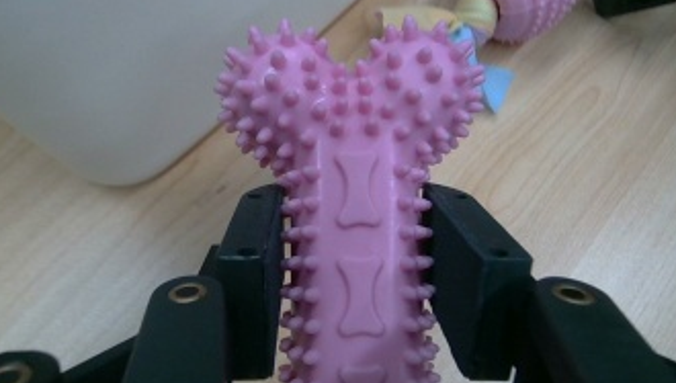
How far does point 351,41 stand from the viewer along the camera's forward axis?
261mm

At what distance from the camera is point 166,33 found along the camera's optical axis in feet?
0.480

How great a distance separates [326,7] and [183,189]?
0.119m

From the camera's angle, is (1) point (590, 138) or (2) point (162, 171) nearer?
(2) point (162, 171)

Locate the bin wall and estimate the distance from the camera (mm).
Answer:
(111, 41), 129 mm

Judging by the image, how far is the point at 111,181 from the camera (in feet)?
0.659

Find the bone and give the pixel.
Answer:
(353, 154)

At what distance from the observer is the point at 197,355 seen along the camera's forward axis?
0.055m

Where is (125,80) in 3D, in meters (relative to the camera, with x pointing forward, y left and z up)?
(0.146, 0.072, 0.037)

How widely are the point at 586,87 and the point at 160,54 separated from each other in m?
0.230

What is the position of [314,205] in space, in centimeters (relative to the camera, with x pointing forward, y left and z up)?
(7.7, 0.4, -0.2)

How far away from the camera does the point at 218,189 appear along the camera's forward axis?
221 mm

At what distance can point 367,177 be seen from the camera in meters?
0.078

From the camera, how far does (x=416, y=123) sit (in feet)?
0.274

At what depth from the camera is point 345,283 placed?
0.241 ft

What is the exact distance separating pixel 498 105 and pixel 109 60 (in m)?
0.196

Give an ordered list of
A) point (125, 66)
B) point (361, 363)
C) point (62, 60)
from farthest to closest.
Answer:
point (125, 66) > point (62, 60) > point (361, 363)

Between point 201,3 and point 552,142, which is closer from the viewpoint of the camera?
point 201,3
